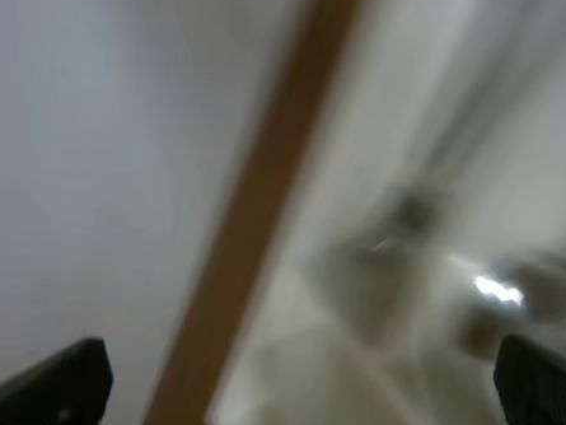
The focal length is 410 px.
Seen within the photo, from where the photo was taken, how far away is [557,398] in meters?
0.071

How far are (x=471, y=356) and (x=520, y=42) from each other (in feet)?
0.596

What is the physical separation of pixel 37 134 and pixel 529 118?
0.396m

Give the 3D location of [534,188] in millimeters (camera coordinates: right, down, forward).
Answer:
(135, -13, 212)

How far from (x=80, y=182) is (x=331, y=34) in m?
0.285

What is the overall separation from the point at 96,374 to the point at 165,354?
1.740 feet

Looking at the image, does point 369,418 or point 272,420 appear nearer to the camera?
point 369,418

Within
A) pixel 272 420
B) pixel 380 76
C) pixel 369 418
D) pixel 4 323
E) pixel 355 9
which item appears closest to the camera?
pixel 380 76

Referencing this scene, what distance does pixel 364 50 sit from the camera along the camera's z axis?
1.121ft

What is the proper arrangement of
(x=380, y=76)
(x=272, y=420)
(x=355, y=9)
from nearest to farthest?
(x=380, y=76) → (x=272, y=420) → (x=355, y=9)

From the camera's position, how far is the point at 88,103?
1.270 ft

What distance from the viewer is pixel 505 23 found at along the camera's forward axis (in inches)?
9.52

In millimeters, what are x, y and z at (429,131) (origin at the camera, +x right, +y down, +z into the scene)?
(102, -56, 280)

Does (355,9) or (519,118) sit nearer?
(519,118)

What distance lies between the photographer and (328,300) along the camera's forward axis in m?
0.322

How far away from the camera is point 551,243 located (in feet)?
0.660

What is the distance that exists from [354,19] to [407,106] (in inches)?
5.16

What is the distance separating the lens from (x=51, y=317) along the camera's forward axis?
489mm

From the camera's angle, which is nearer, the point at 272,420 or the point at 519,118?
the point at 519,118

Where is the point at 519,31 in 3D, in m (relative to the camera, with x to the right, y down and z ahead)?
(0.140, -0.107, 0.233)

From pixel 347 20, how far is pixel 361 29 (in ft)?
0.088

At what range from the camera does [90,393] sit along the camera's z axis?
8.9 cm

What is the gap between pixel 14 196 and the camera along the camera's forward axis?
40.7 centimetres
